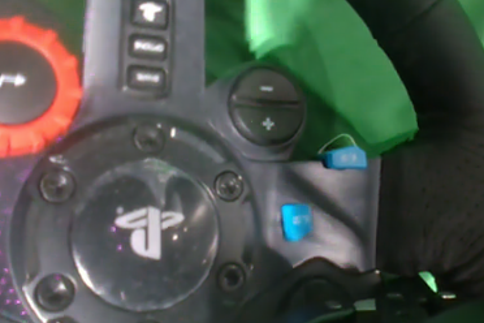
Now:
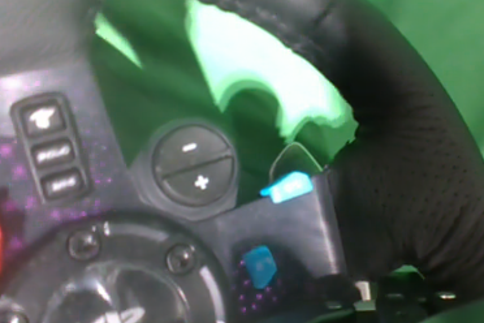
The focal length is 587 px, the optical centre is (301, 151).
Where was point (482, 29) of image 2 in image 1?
out of view
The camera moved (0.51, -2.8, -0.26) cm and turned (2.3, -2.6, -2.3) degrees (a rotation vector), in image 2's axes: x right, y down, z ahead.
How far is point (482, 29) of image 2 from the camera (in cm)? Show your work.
Same point in image 1: out of view, so can't triangulate
Depth ≈ 28.4 cm
